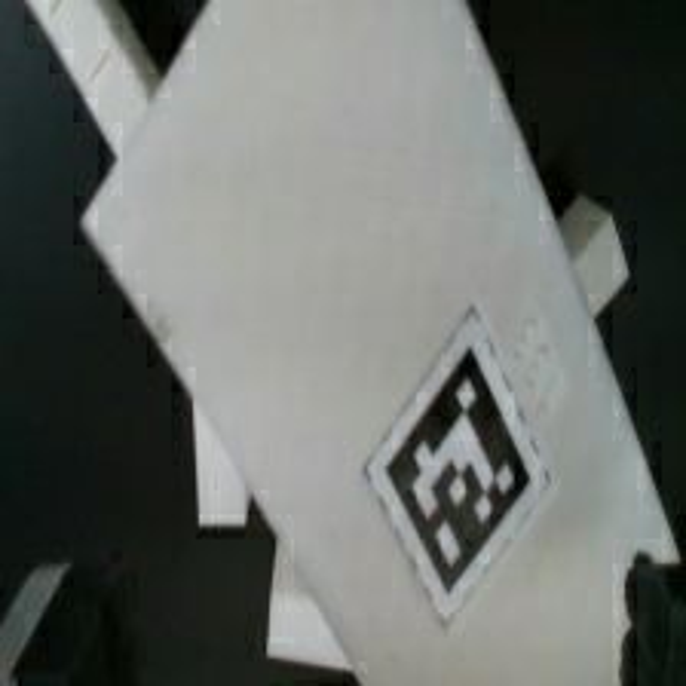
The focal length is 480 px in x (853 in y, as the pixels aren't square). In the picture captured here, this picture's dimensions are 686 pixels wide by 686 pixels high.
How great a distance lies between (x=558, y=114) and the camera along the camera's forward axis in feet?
0.75

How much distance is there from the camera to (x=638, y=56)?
0.23 metres

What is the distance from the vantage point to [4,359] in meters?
0.24

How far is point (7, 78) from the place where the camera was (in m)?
0.21

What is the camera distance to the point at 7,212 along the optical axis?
225 mm

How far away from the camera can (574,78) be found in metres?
0.23

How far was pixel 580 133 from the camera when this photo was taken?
0.760 ft

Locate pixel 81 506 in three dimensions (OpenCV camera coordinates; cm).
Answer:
(-13.9, 5.0, 25.4)

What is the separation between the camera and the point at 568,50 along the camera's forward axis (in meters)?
0.22

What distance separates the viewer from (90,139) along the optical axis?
0.22 metres
